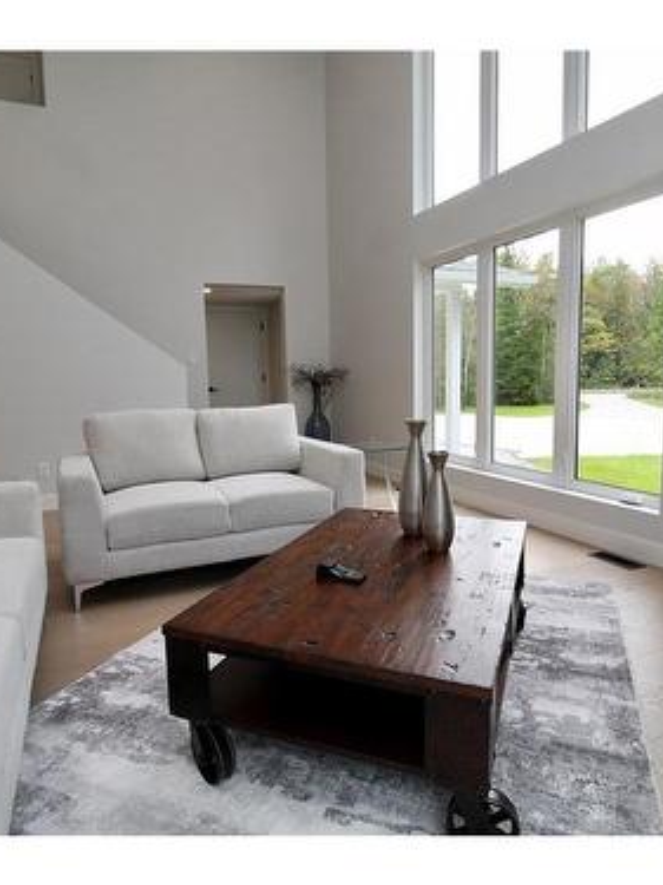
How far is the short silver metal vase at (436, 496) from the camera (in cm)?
175.8
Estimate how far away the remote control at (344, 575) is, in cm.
155.5
